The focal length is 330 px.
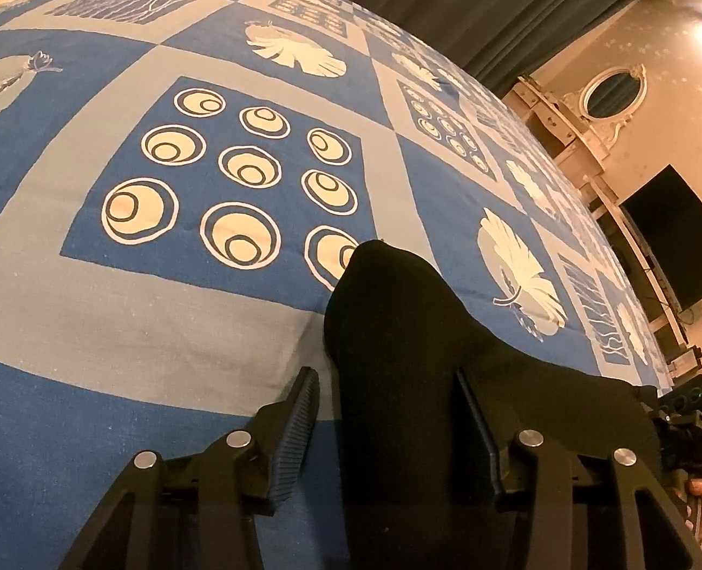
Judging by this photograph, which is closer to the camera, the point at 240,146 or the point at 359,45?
the point at 240,146

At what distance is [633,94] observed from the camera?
1.62 m

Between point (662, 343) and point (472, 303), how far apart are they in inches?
73.35

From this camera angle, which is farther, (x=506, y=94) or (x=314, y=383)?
(x=506, y=94)

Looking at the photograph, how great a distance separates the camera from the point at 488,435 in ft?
0.24

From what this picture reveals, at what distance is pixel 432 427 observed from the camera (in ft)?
0.30

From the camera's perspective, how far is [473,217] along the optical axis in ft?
0.87

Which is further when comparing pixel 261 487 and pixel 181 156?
pixel 181 156

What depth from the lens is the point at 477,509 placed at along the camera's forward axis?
75 mm

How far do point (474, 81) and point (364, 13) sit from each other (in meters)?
0.54

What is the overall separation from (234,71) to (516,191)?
382 millimetres

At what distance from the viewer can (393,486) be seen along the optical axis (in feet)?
0.28

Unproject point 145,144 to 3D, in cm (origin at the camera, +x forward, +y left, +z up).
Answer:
(12.8, 10.1, 6.8)

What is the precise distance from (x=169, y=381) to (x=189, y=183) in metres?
0.09

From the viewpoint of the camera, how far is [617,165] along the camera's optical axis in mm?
1751

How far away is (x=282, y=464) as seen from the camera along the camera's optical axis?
2.77 inches

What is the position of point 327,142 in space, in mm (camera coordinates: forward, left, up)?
(207, 17, 95)
